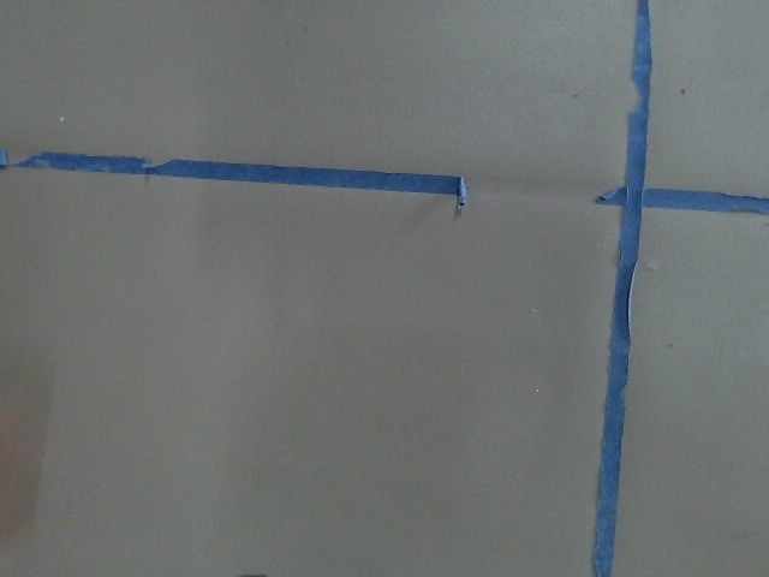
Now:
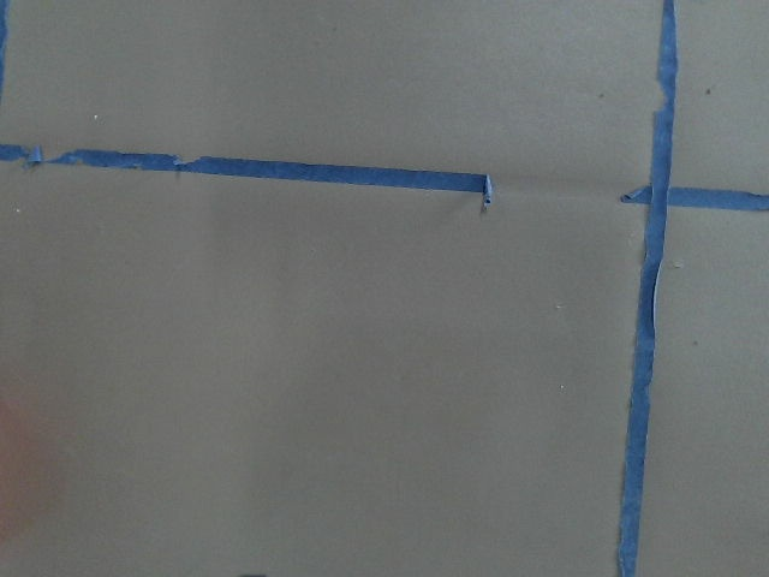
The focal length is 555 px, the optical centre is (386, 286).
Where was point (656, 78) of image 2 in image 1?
[631, 78]
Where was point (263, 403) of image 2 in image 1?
[237, 409]
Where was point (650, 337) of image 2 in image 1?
[625, 339]
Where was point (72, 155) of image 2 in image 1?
[38, 158]
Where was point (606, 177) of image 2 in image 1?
[580, 178]
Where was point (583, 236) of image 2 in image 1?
[557, 238]
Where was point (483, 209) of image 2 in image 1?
[457, 212]
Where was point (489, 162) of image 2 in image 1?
[463, 164]
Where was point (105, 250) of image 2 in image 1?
[73, 255]
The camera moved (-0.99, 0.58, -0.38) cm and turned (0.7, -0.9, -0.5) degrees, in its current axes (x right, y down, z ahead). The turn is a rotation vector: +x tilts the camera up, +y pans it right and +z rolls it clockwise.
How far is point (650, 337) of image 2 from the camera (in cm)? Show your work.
In image 1: (625, 339)
Lens distortion: small
With the camera's turn undone = (625, 339) rotated by (-0.7, 0.9, 0.5) degrees = (635, 348)
Parallax in x = 635 - 650 = -15 px
Pixels from centre = 635 - 386 = 249 px
Depth = (focal length * move right - pixels from centre * move ahead) / parallax = (555 * (-0.99) - 249 * (-0.38)) / (-15) = (-549.45 - (-94.62)) / (-15) = -454.83 / (-15) = 30.3 cm
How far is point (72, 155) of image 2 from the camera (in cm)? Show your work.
In image 1: (38, 158)
Lens distortion: small
With the camera's turn undone = (38, 158) rotated by (-0.7, 0.9, 0.5) degrees = (52, 163)
Parallax in x = 52 - 72 = -20 px
Pixels from centre = 52 - 386 = -334 px
Depth = (focal length * move right - pixels from centre * move ahead) / parallax = (555 * (-0.99) - (-334) * (-0.38)) / (-20) = (-549.45 - 126.92) / (-20) = -676.37 / (-20) = 33.8 cm
